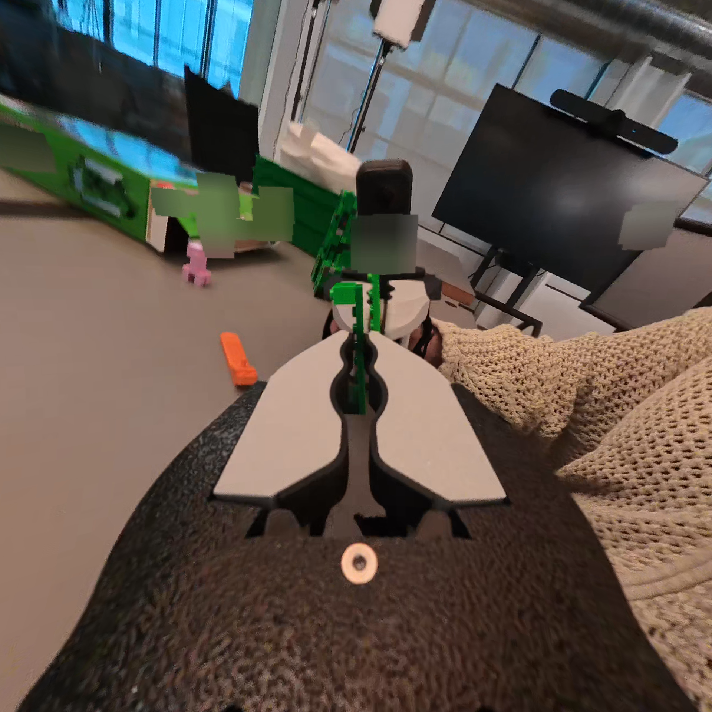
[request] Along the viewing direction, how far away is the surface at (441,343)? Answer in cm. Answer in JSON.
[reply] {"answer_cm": 34.4}
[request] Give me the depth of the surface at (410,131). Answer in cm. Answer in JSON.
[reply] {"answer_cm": 352.4}
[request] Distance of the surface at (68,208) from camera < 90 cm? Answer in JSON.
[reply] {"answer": true}
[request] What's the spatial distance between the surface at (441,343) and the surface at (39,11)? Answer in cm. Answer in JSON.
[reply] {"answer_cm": 589.1}
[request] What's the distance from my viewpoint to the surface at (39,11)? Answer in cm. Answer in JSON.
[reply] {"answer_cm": 323.9}
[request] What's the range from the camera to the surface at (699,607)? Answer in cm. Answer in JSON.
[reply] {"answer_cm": 17.9}
